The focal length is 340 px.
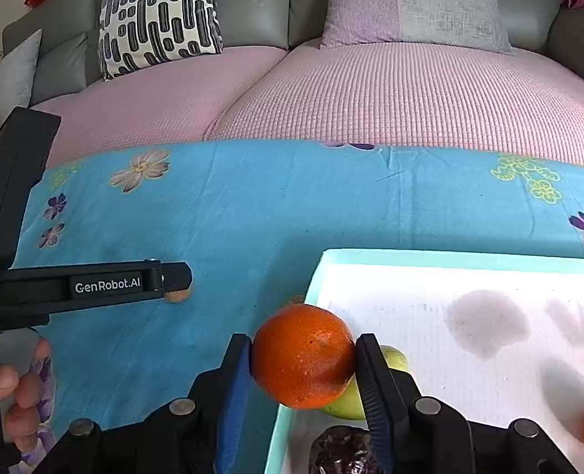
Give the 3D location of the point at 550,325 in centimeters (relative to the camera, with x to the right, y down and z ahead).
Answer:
(17.6, 5.8, 17.5)

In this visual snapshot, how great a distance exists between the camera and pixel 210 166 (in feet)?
1.192

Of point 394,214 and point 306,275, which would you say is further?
point 394,214

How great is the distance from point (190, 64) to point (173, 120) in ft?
0.965

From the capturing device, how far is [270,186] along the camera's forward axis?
1.056 ft

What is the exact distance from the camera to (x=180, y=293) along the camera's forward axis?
24.7cm

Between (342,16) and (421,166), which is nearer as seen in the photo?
(421,166)

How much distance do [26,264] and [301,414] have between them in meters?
0.355

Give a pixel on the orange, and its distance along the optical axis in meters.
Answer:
[301, 356], 0.109 meters

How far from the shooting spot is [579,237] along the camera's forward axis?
0.218m

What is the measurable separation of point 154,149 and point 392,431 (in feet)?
1.445

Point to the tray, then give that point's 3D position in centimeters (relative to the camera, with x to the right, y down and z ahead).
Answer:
[494,260], at (13.3, 1.4, 19.3)

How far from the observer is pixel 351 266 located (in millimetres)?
221

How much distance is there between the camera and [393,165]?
31.6 centimetres

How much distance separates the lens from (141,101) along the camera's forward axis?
599mm

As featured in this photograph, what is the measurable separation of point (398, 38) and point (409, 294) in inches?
23.27

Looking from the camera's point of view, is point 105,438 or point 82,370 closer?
point 105,438

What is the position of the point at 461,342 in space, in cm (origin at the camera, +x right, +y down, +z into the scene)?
(10.5, 6.5, 18.5)

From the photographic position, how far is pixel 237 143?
387 mm
